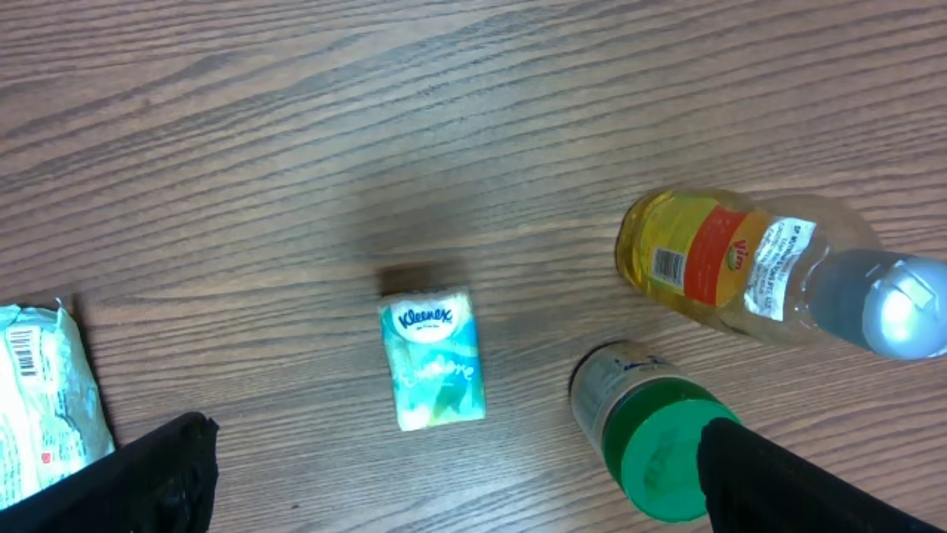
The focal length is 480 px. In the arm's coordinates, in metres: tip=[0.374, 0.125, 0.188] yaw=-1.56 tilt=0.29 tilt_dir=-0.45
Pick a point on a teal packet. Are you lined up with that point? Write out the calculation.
Teal packet: at (429, 323)
Going straight down, the gripper lands at: (428, 267)
Gap right in the picture ≈ 0.000 m
Gap up in the picture ≈ -0.026 m
Picture right, in the arm's axes = (cos(yaw), sin(yaw)) = (cos(-1.56), sin(-1.56)) = (0.011, -1.000)
Picture up, in the arm's axes = (-sin(yaw), cos(yaw)) = (1.000, 0.011)
Move = gap right · picture right + gap up · picture up = 0.000 · (0.011, -1.000) + (-0.026) · (1.000, 0.011) = (-0.026, 0.000) m
Goal = tip + move = (0.374, 0.125) + (-0.026, 0.000) = (0.348, 0.125) m
Distance to move = √((-0.026)² + 0.000²) = 0.026 m
Lined up (within 0.02 m)? 0.026 ≥ 0.02, so no
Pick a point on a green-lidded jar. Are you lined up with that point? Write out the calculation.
Green-lidded jar: at (642, 409)
Going straight down, the gripper lands at: (428, 267)
Gap right in the picture ≈ 0.098 m
Gap up in the picture ≈ -0.056 m
Picture right, in the arm's axes = (cos(yaw), sin(yaw)) = (cos(-1.56), sin(-1.56)) = (0.011, -1.000)
Picture up, in the arm's axes = (-sin(yaw), cos(yaw)) = (1.000, 0.011)
Move = gap right · picture right + gap up · picture up = 0.098 · (0.011, -1.000) + (-0.056) · (1.000, 0.011) = (-0.055, -0.099) m
Goal = tip + move = (0.374, 0.125) + (-0.055, -0.099) = (0.319, 0.026) m
Distance to move = √((-0.055)² + (-0.099)²) = 0.113 m
Lined up (within 0.02 m)? 0.113 ≥ 0.02, so no
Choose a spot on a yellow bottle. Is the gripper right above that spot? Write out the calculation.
Yellow bottle: at (774, 267)
Going straight down, the gripper lands at: (428, 267)
Gap right in the picture ≈ 0.117 m
Gap up in the picture ≈ 0.022 m
Picture right, in the arm's axes = (cos(yaw), sin(yaw)) = (cos(-1.56), sin(-1.56)) = (0.011, -1.000)
Picture up, in the arm's axes = (-sin(yaw), cos(yaw)) = (1.000, 0.011)
Move = gap right · picture right + gap up · picture up = 0.117 · (0.011, -1.000) + 0.022 · (1.000, 0.011) = (0.023, -0.117) m
Goal = tip + move = (0.374, 0.125) + (0.023, -0.117) = (0.397, 0.008) m
Distance to move = √(0.023² + (-0.117)²) = 0.119 m
Lined up (within 0.02 m)? 0.119 ≥ 0.02, so no
